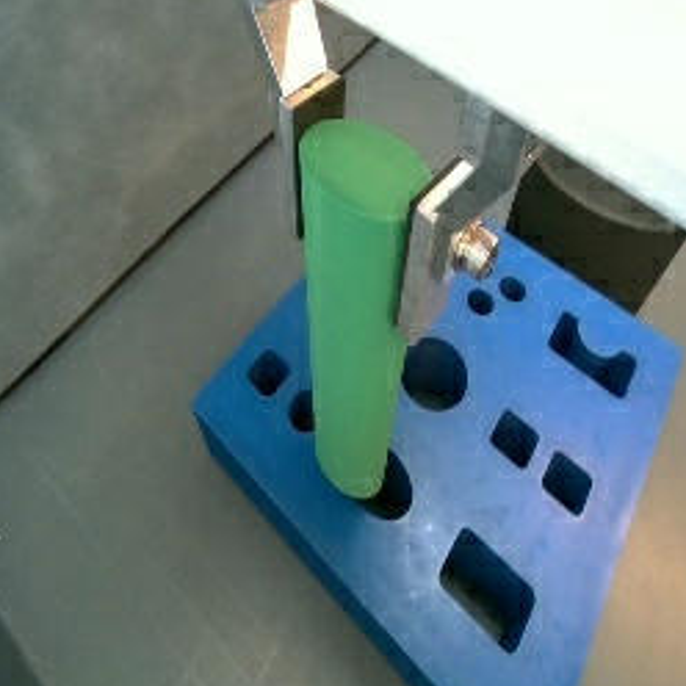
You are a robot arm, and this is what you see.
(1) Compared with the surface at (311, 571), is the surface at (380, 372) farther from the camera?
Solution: No
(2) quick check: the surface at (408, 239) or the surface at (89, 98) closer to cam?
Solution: surface at (408, 239)
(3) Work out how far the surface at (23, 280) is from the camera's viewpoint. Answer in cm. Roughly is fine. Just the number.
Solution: 33
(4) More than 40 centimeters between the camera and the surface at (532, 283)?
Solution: No
